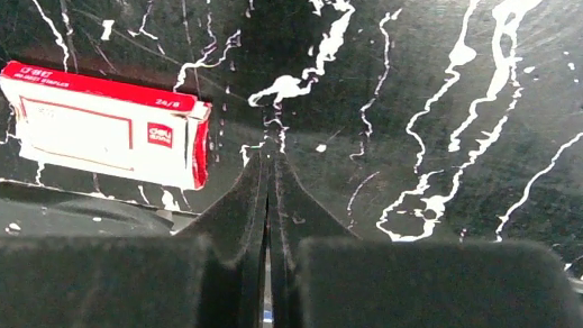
Physically, the red-and-white box near <91, 124> is about seven centimetres in length.
The photo places the small white scrap near <109, 21> at a depth of fourteen centimetres.
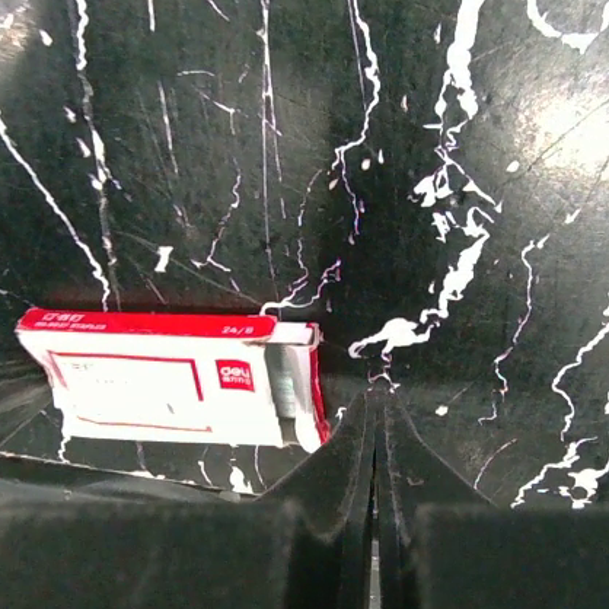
The photo places the red-and-white box near <179, 378> at a depth of fifteen centimetres.
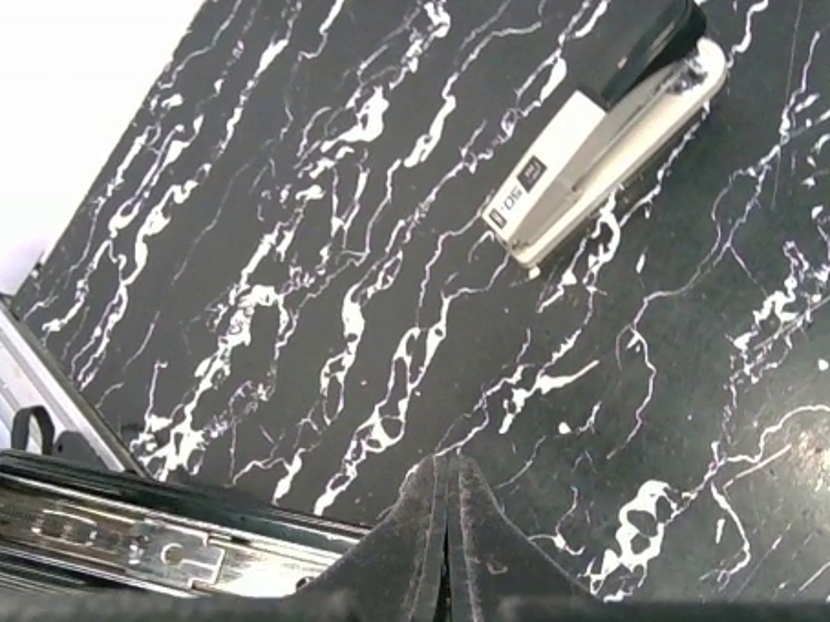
The photo places the stapler near <635, 99> at a depth of thirty-six centimetres.
